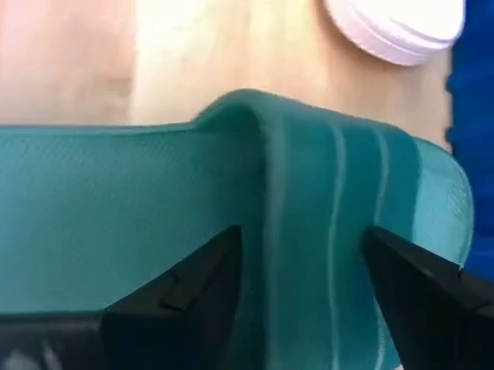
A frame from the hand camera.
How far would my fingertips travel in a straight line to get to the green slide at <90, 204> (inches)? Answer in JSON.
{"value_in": 2.8}
